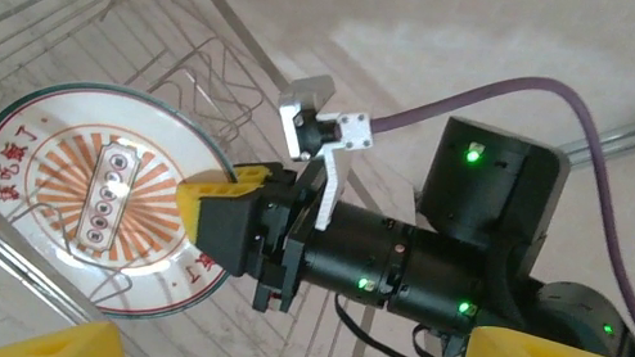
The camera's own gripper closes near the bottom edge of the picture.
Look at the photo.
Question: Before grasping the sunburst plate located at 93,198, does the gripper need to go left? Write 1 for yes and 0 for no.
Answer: 1

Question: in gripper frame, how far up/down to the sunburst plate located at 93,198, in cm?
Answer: 9.6 down

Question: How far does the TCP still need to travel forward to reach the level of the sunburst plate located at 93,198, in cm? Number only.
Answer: 22.4

